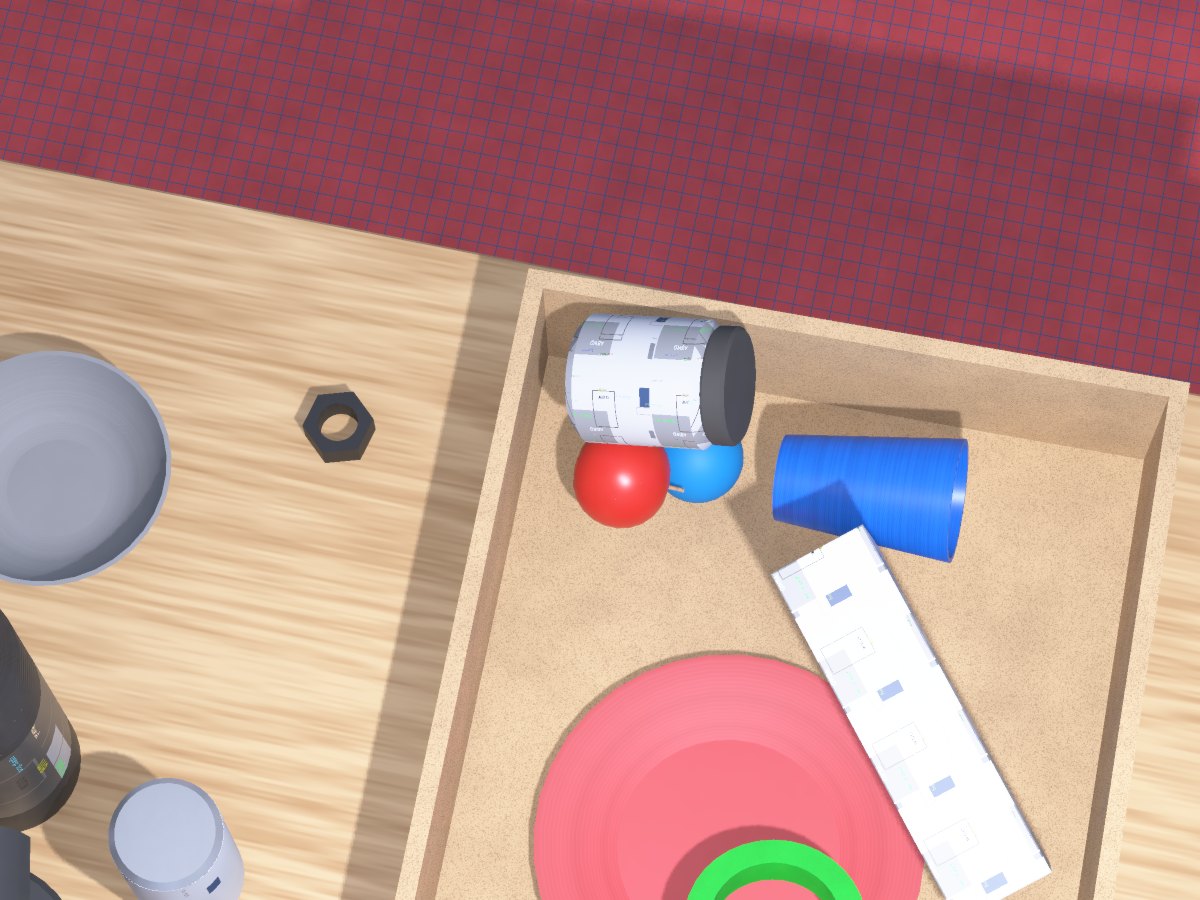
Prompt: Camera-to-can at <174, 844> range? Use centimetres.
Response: 209 centimeters.

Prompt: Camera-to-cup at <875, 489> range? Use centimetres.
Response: 216 centimeters.

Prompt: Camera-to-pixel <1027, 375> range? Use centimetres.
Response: 218 centimeters.

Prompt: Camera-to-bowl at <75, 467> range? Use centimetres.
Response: 229 centimeters.

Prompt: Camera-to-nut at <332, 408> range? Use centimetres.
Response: 229 centimeters.

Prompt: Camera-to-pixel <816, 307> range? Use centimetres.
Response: 318 centimeters.

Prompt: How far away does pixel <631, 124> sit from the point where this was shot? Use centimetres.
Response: 324 centimeters.

